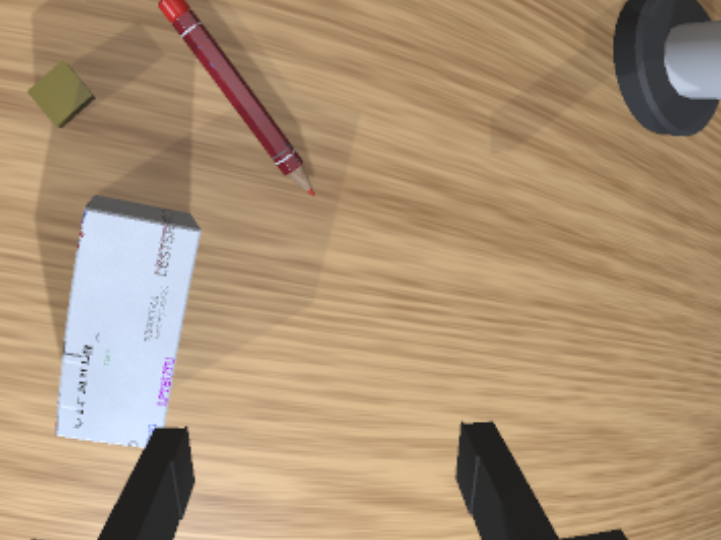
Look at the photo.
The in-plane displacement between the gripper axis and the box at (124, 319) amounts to 0.066 m to the left and 0.024 m up.
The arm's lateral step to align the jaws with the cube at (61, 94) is 0.094 m to the left.
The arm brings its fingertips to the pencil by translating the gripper 0.034 m to the left, 0.101 m up and 0.091 m forward.
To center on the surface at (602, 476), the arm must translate right.
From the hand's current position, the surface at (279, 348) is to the left.
